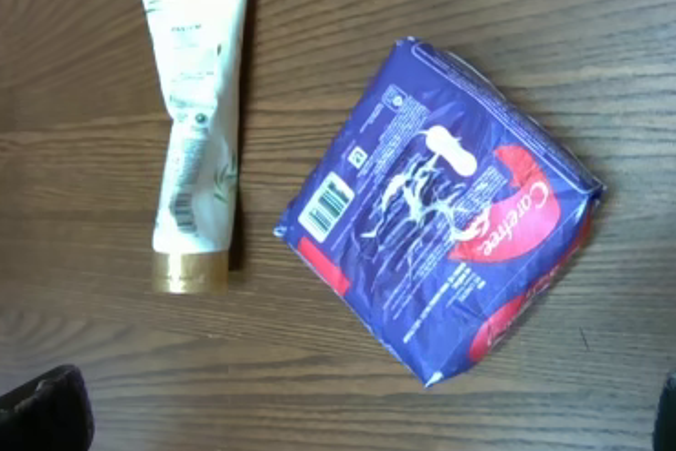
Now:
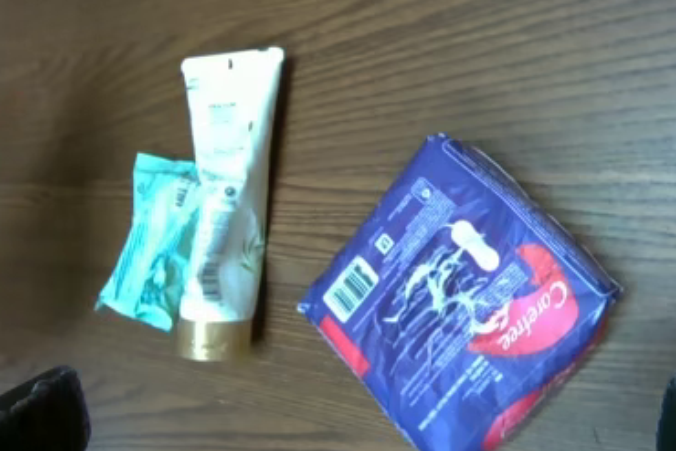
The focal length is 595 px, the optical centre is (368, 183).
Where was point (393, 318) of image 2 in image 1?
[371, 233]
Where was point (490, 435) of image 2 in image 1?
[476, 343]
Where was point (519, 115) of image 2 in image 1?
[494, 16]
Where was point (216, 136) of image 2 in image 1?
[182, 60]
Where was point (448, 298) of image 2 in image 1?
[426, 207]
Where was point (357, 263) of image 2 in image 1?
[331, 180]
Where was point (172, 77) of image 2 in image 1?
[132, 7]
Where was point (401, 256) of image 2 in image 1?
[375, 169]
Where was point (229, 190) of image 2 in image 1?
[199, 117]
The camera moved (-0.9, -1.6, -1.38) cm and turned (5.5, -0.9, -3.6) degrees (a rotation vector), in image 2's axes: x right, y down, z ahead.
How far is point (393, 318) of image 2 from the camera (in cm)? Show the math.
Same point in image 1: (371, 233)
Lens distortion: small
Without the rotation = (371, 233) rotated by (-5.5, 0.9, 3.6) degrees = (375, 292)
Disparity in y = 292 - 318 = -26 px
Pixels from centre = 292 - 183 = 109 px
Depth = (focal length * move down - pixels from centre * move ahead) / disparity = (595 * (-1.6) - 109 * (-1.38)) / (-26) = (-952 - (-150.42)) / (-26) = -801.58 / (-26) = 30.8 cm
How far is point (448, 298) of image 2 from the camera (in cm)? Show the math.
Same point in image 1: (426, 207)
Lens distortion: small
Without the rotation = (426, 207) rotated by (-5.5, 0.9, 3.6) degrees = (433, 269)
Disparity in y = 269 - 298 = -29 px
Pixels from centre = 269 - 183 = 86 px
Depth = (focal length * move down - pixels from centre * move ahead) / disparity = (595 * (-1.6) - 86 * (-1.38)) / (-29) = (-952 - (-118.68)) / (-29) = -833.32 / (-29) = 28.7 cm
